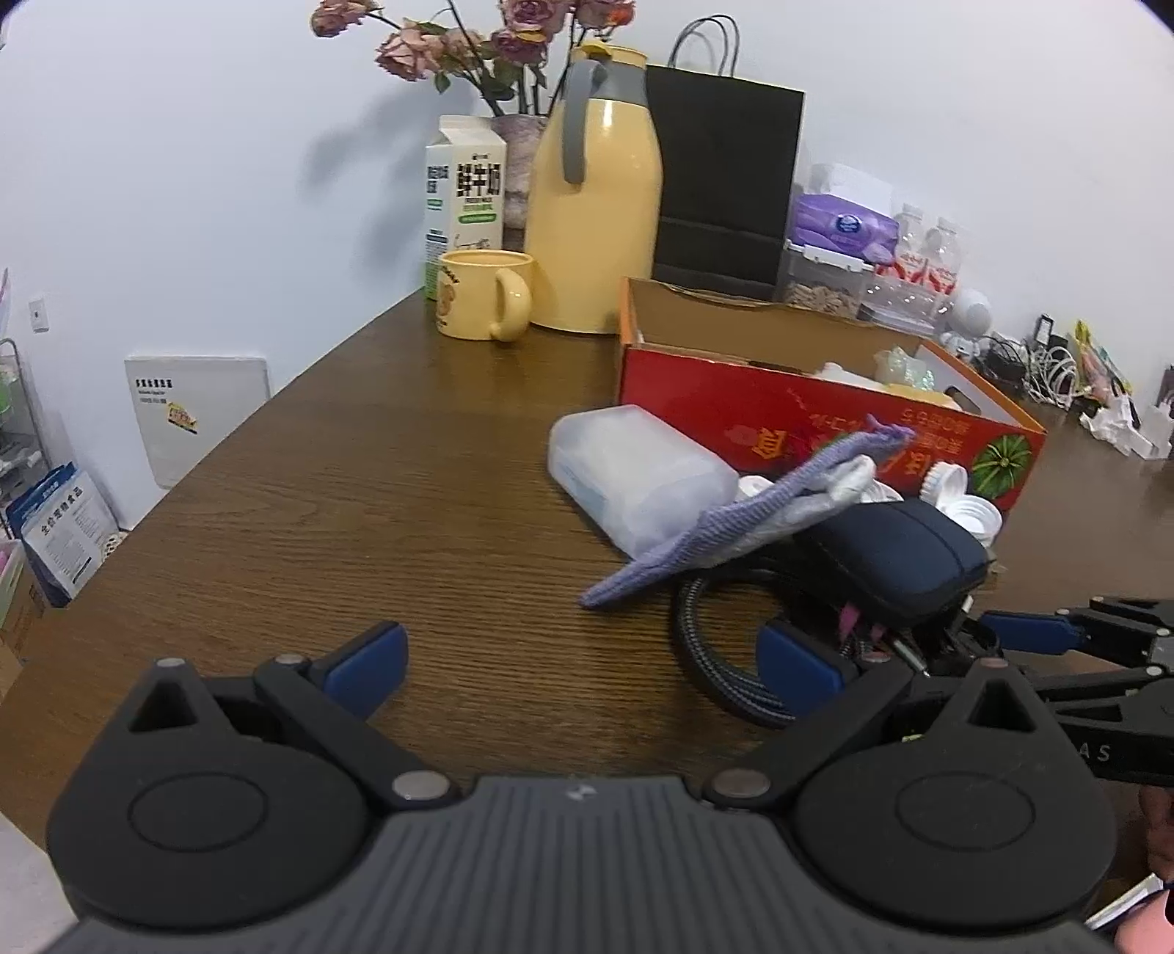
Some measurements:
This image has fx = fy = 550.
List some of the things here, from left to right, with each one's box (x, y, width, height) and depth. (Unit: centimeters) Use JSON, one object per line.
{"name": "milk carton", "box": [425, 116, 81, 183], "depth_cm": 52.3}
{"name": "yellow mug", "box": [435, 250, 99, 91], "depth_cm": 48.4}
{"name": "flower vase", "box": [490, 114, 58, 138], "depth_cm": 54.8}
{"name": "yellow thermos jug", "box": [525, 42, 138, 292], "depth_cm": 46.7}
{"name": "clear plastic container", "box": [548, 405, 190, 152], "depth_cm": 24.7}
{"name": "purple cloth strap", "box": [580, 416, 334, 193], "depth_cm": 15.7}
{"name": "red cardboard box", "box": [618, 280, 428, 232], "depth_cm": 30.1}
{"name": "black paper bag", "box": [646, 67, 158, 233], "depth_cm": 55.4}
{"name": "black braided cable", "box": [669, 564, 126, 164], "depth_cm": 18.6}
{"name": "clear plastic container", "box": [781, 241, 92, 77], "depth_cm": 61.4}
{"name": "purple tissue pack", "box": [789, 194, 110, 71], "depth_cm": 56.7}
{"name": "dark blue pouch", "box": [795, 499, 196, 131], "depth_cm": 19.8}
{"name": "clear plastic container", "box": [859, 299, 77, 39], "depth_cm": 62.8}
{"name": "clear plastic bottle", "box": [877, 204, 50, 81], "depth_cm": 65.5}
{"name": "clear plastic bottle", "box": [922, 218, 41, 79], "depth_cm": 64.5}

